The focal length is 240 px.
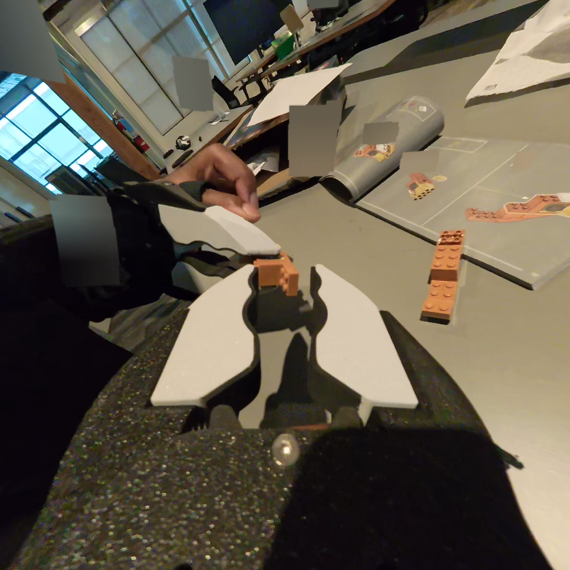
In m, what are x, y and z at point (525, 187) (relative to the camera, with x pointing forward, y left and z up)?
(0.189, -0.190, 0.077)

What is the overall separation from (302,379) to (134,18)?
7615 millimetres

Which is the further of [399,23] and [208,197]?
[399,23]

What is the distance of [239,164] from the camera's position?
0.19 m

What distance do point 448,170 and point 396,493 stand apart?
0.29 metres

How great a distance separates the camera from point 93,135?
444.1 centimetres

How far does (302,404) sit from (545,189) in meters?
0.24

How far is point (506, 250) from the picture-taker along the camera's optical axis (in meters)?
0.17

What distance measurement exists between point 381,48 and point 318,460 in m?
0.93

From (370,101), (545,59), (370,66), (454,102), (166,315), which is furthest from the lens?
(166,315)

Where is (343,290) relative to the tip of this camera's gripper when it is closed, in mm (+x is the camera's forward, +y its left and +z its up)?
(-39, -26, -12)

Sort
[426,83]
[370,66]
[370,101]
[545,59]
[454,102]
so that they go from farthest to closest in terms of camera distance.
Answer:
[370,66]
[370,101]
[426,83]
[454,102]
[545,59]

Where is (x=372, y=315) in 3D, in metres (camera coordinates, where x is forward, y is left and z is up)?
(0.091, -0.033, -0.012)

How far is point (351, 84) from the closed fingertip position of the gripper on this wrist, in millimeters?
673

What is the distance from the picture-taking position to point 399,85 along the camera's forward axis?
43.8 centimetres

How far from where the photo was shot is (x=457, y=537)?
0.04 metres

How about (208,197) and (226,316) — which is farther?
(208,197)

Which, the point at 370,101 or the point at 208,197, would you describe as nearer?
the point at 208,197

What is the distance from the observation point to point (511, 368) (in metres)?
0.13

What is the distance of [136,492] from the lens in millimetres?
43

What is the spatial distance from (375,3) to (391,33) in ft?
1.12

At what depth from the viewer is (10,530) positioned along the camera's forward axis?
14.7cm

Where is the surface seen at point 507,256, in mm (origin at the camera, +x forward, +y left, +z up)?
(164, -153, 19)

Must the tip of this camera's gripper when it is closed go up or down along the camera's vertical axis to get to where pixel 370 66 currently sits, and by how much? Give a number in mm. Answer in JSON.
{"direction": "up", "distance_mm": 537}

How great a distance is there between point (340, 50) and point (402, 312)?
3.02 meters

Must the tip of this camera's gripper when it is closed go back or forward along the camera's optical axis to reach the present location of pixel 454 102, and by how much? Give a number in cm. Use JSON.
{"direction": "forward", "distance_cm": 17.1}

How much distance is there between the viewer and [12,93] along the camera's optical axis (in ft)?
12.44
